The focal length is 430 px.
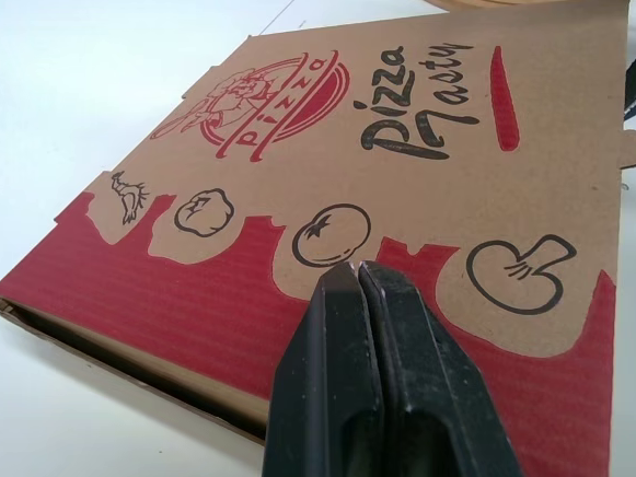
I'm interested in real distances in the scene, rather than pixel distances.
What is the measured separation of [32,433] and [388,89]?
6.91 inches

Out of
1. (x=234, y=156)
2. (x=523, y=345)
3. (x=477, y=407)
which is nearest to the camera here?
(x=477, y=407)

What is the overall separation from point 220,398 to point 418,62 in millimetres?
143

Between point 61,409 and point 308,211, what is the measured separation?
0.11 meters

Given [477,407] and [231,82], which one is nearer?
[477,407]

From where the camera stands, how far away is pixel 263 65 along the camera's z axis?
21.3cm

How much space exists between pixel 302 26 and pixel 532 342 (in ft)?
0.98

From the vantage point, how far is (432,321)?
74 mm

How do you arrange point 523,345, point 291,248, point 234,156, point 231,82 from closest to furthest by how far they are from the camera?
1. point 523,345
2. point 291,248
3. point 234,156
4. point 231,82

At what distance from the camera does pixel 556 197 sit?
0.362 ft

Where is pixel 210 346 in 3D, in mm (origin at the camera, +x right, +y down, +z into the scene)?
(-27, 27, 108)

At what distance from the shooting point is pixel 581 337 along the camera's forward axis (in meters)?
0.09

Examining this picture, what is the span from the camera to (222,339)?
10.8 centimetres

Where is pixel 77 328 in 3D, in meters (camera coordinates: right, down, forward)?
(-0.072, 0.027, 0.129)

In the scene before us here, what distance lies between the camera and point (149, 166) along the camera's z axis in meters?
0.17

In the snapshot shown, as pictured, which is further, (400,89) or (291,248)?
(400,89)

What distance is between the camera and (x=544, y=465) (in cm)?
7.5

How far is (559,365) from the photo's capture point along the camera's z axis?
0.277ft

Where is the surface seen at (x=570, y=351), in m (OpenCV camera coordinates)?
(0.050, 0.023, 0.086)

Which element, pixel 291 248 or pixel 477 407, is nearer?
pixel 477 407

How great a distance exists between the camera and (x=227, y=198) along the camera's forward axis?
144 millimetres

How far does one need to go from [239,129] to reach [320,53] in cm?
6.1

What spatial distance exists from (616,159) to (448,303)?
0.212 ft
